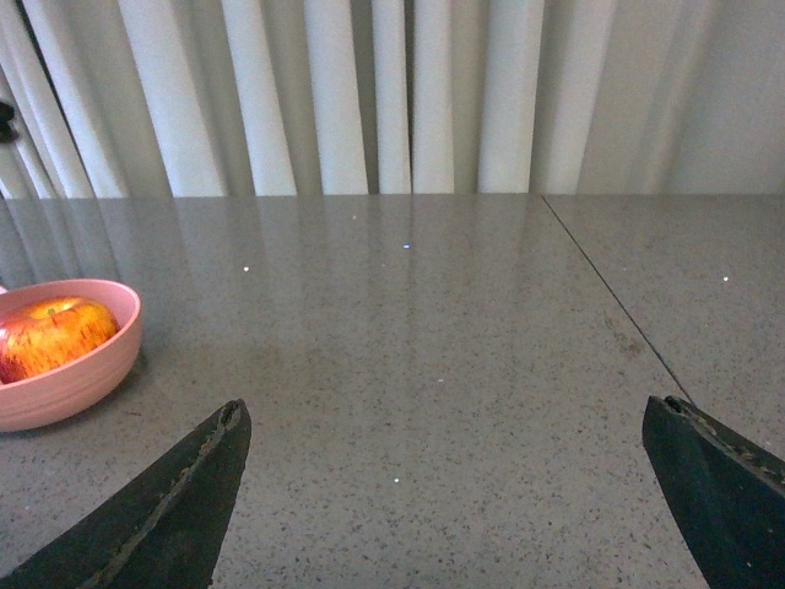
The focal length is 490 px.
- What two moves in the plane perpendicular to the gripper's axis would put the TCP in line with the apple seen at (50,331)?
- It's 21.1 cm to the left and 9.0 cm down in the gripper's frame.
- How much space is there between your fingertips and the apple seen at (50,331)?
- Looks like 28.2 cm.
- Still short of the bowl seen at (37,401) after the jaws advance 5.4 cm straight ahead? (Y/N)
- Y.
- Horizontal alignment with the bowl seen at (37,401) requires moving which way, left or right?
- Pretty sure it's left.
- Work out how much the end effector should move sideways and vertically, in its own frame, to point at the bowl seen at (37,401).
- The alignment correction needed for the bowl seen at (37,401) in the tool frame is 19.8 cm to the left and 10.6 cm down.
